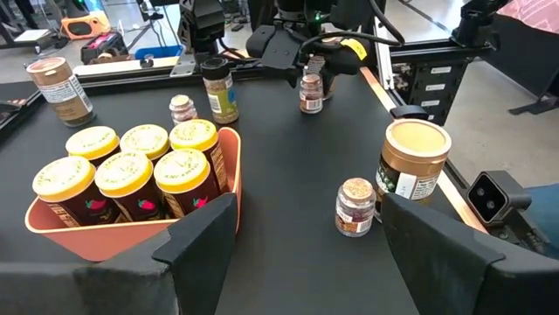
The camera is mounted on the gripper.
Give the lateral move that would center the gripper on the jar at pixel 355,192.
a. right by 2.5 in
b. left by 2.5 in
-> a
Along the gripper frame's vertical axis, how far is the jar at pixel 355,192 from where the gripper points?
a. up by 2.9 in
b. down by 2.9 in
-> b
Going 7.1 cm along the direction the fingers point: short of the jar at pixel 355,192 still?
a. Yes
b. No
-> a
